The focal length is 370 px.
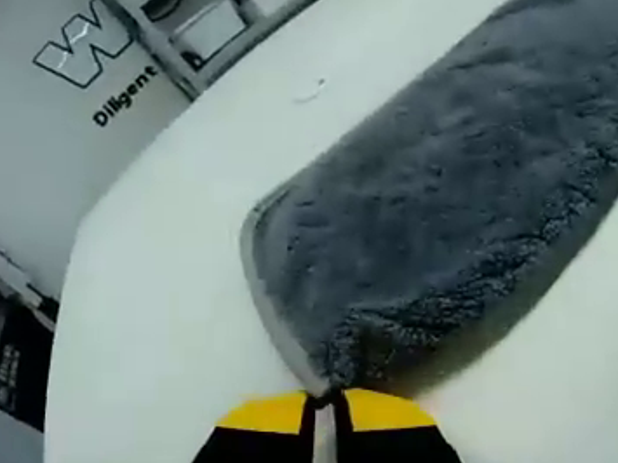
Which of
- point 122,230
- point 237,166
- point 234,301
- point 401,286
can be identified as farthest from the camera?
point 122,230

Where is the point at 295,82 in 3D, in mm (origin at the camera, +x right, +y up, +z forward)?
(-19, 191, 449)

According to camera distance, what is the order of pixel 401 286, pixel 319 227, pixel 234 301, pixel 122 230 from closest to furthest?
pixel 401 286 → pixel 319 227 → pixel 234 301 → pixel 122 230

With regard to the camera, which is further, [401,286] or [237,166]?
[237,166]

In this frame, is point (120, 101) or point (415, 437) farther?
point (120, 101)

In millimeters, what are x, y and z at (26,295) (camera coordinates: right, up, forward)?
(-1713, -387, 1732)

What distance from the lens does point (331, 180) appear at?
210 millimetres

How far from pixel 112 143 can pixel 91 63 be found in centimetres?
57.9

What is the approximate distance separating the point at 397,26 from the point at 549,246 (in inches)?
14.44

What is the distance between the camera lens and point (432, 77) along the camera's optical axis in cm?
22.1

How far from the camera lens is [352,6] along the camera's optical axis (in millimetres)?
615

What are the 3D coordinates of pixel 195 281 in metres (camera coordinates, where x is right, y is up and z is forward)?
(-0.086, -0.038, 0.270)

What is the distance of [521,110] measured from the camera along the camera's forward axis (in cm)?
15.4

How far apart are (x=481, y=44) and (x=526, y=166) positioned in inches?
5.10

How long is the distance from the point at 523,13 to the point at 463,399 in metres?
0.266

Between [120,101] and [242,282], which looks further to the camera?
[120,101]

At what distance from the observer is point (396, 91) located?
0.276m

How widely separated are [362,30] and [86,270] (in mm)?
557

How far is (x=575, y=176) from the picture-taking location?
0.391 feet

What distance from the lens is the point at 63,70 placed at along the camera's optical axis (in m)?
1.853

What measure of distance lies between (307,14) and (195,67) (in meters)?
1.475

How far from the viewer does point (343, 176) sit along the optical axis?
0.207m

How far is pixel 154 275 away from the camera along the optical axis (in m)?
0.329
